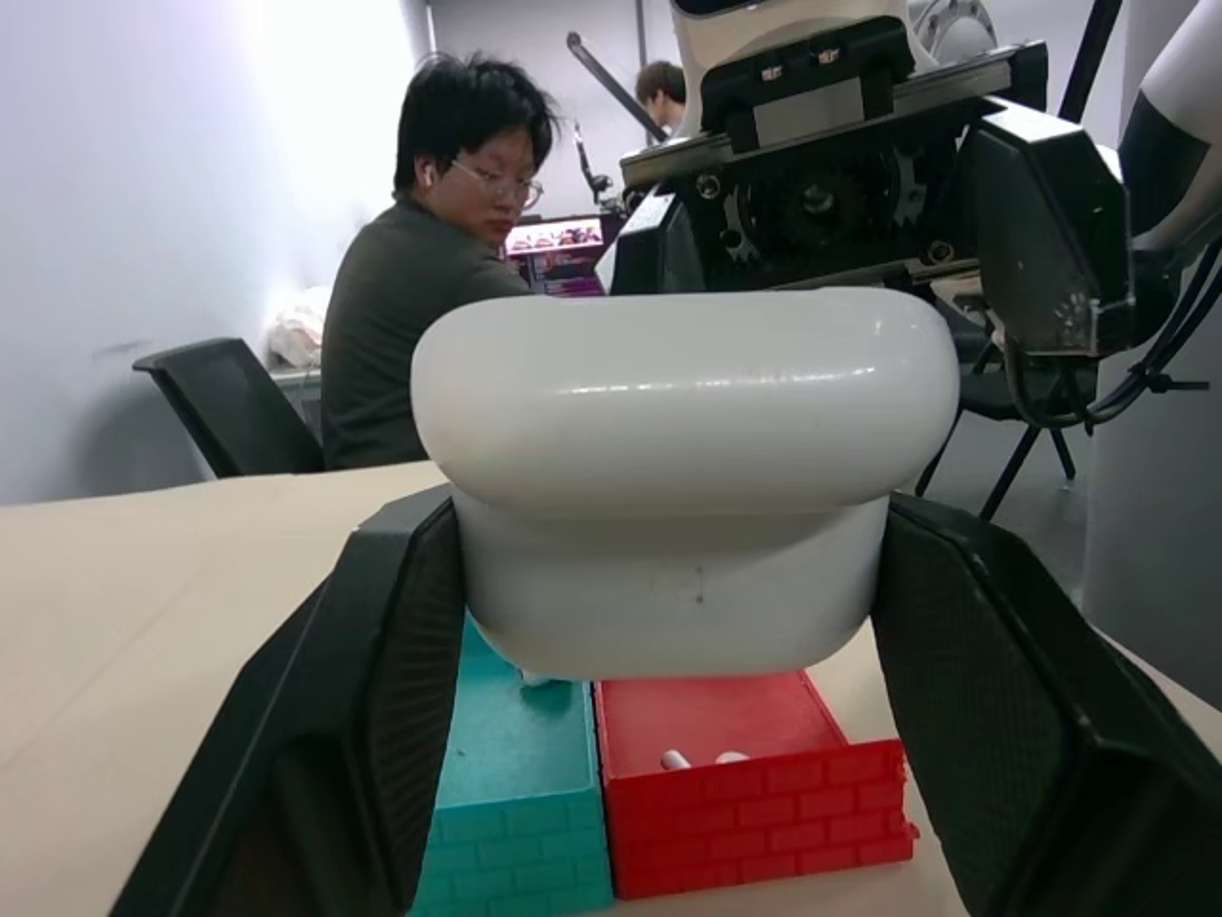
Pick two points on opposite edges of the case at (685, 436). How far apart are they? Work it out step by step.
Real size ~ 4.5 cm
Edges: (681, 297), (694, 675)
Size in the image = sqrt((694 - 681)**2 + (675 - 297)**2) = 378 px
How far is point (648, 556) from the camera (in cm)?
8.6
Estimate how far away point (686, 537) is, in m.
0.085
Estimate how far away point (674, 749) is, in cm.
27.4
